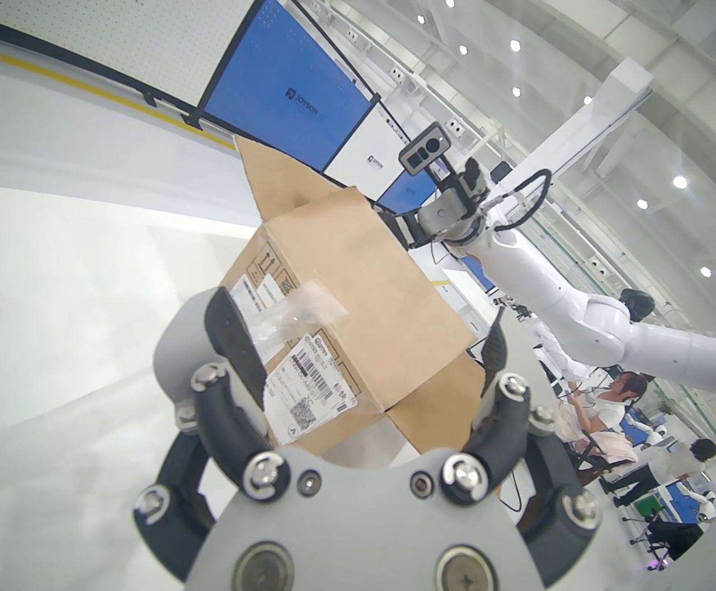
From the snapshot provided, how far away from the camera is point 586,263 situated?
18.231 feet

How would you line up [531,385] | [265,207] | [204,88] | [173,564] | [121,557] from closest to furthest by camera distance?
[173,564]
[531,385]
[121,557]
[265,207]
[204,88]

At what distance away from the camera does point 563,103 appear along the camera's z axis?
4.531 m

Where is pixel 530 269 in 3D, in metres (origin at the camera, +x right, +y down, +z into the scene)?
(0.254, -0.040, 0.407)

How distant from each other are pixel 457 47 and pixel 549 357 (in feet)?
21.335

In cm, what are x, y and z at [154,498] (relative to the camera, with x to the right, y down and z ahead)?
(-5.4, 5.1, 6.3)

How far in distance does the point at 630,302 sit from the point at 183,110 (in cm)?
335.5

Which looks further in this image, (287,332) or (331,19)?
(331,19)

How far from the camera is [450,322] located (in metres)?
0.290

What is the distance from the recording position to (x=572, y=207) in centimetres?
556.7

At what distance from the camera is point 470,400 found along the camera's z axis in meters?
0.343

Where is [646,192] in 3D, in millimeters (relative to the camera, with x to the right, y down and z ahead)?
(5100, -1870, 4443)

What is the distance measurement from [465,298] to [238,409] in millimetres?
1718

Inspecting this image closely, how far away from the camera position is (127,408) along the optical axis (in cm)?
23.7

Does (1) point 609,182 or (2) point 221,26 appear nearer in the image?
(2) point 221,26

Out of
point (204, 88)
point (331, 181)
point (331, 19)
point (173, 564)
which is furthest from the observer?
point (331, 19)

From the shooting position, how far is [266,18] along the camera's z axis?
171.4 centimetres

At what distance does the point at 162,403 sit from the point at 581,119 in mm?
5880

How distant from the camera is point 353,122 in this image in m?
2.854

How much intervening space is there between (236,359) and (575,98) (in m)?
6.492

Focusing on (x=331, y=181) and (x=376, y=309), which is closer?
(x=376, y=309)

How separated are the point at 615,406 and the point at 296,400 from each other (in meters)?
2.851

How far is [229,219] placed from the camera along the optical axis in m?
1.635
